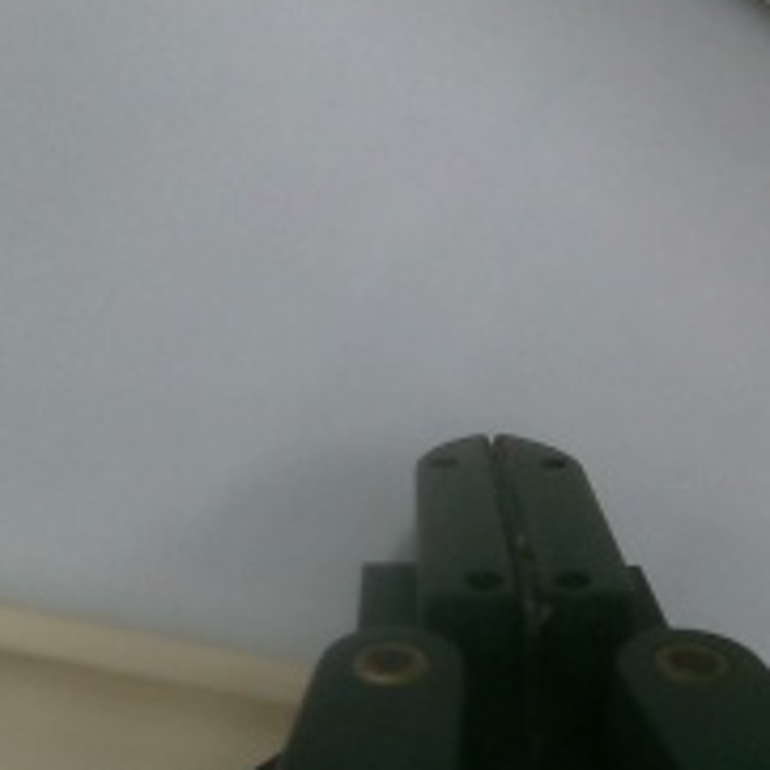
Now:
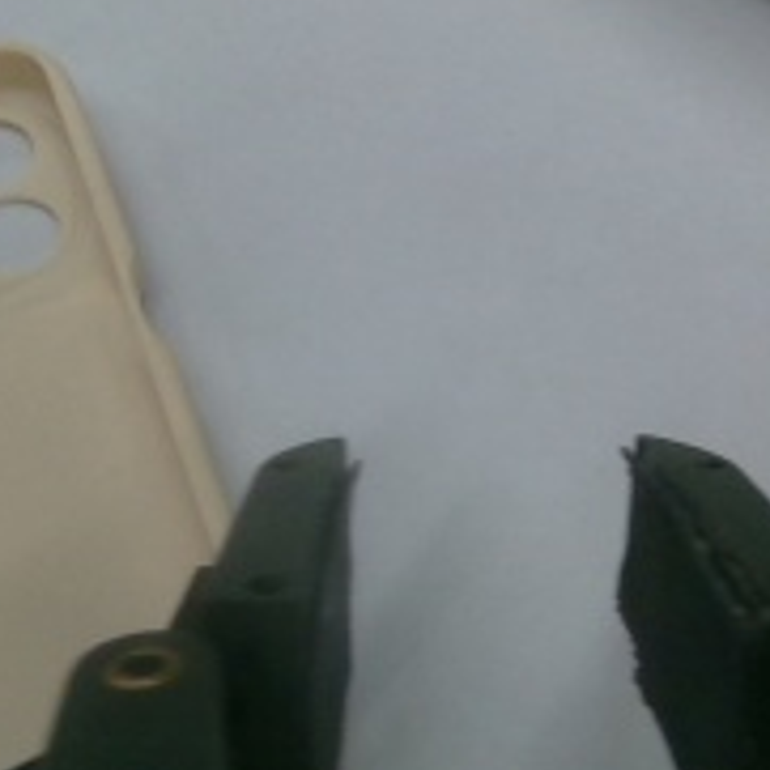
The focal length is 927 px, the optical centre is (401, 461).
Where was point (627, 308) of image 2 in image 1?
hidden
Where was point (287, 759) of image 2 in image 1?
on the gripper
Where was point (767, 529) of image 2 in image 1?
on the gripper
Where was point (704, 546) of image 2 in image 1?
on the gripper
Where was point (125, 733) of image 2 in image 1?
on the gripper
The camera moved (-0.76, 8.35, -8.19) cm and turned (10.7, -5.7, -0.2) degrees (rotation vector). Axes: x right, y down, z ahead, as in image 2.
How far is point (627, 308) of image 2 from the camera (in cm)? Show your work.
Match in image 1: hidden, so can't triangulate
Depth by eye ≈ 17.9 cm
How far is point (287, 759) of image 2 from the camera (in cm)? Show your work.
Match in image 1: it moves with the camera, so can't triangulate
Depth by eye ≈ 7.5 cm
